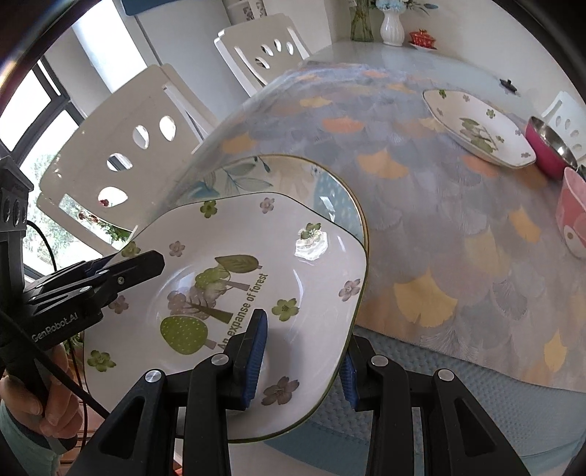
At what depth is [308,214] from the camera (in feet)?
0.51

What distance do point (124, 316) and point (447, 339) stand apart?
9.58 inches

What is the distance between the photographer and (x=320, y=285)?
128 mm

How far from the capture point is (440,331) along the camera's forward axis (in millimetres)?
139

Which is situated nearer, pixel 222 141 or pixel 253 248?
pixel 253 248

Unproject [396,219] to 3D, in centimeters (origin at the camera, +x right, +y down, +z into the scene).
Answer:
(9.1, -3.6, 18.5)

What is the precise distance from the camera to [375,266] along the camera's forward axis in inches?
6.74

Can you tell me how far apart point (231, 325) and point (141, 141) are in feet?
1.28

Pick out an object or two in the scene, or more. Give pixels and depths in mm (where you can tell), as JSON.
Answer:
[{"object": "large round gold-rimmed plate", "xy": [293, 175], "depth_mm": 198}, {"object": "magenta steel bowl", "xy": [549, 146]}, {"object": "patterned tablecloth", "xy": [421, 219], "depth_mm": 180}, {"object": "pink bowl", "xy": [573, 219]}, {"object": "white squarish plate", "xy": [256, 234], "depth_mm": 165}]

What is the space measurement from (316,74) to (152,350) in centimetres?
54.0

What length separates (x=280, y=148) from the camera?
0.832 ft

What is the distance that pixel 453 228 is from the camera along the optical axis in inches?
6.68

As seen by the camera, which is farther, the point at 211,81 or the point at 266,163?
the point at 211,81

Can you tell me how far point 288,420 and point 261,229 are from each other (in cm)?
12.8

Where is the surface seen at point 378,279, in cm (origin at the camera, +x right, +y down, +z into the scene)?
(6.5, 1.5, 16.7)

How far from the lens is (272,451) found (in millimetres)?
129

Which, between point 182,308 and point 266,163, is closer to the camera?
point 182,308

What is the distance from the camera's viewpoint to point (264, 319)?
0.372 feet
